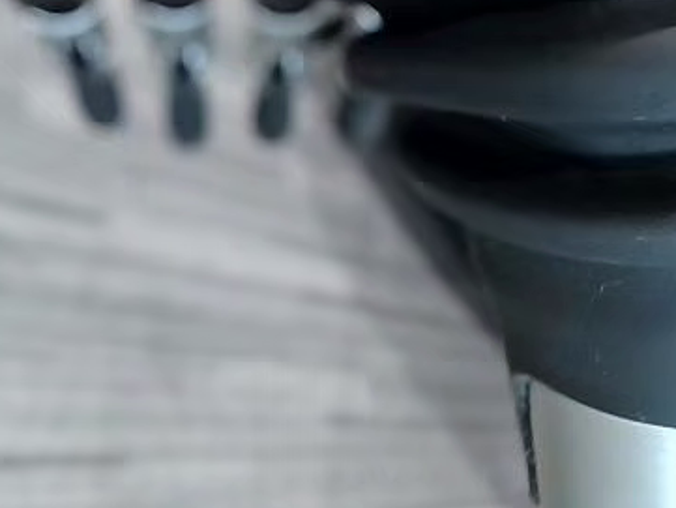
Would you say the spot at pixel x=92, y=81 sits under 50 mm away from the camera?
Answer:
Nope.
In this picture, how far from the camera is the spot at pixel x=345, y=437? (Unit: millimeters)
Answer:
542 mm.
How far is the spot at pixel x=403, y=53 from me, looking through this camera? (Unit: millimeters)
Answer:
83 mm.
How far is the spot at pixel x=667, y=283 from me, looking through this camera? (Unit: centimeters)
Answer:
8.6 cm.
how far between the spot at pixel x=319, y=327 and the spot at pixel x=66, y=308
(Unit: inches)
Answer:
9.3 in.
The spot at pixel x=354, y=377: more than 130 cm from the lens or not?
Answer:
Nope.
